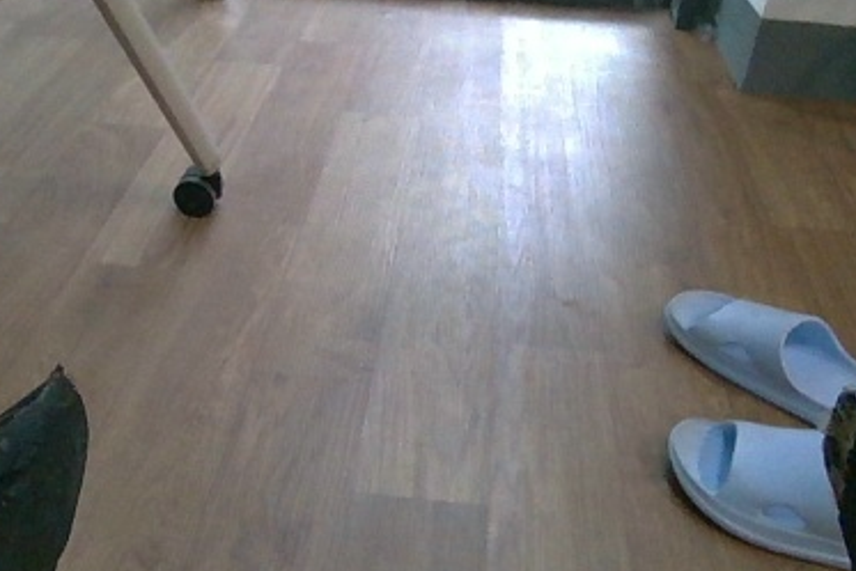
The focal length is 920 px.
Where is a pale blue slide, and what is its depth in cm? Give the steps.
Location: (779, 354)
Endpoints: (777, 404), (822, 321)
Apparent span = sqrt((822 - 777)^2 + (404 - 321)^2) = 94 px
Real span: about 8.6 cm
Depth = focal length * real span / apparent span = 920 * 8.6 / 94 = 84.2 cm
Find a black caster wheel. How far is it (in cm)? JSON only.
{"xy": [198, 191], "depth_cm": 101.1}
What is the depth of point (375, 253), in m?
0.982
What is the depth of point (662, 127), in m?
1.249
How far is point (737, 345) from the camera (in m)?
0.810
